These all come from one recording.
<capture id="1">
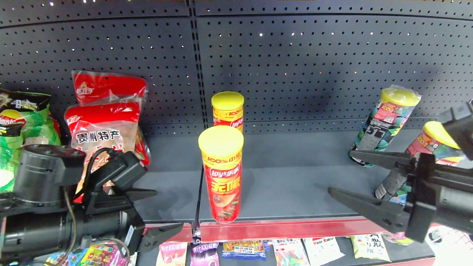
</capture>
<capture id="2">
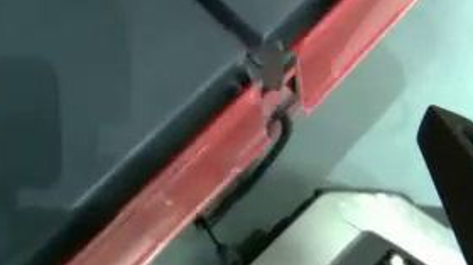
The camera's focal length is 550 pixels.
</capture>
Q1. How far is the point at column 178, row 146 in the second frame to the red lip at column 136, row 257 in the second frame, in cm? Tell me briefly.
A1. About 4.7 cm, straight-line.

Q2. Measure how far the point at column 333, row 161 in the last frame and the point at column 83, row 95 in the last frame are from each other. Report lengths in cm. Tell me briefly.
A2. Looks like 106.1 cm.

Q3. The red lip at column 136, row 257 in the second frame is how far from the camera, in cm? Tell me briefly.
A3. Approximately 20.8 cm.

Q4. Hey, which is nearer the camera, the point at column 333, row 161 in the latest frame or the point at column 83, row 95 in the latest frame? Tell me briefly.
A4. That's the point at column 83, row 95 in the latest frame.

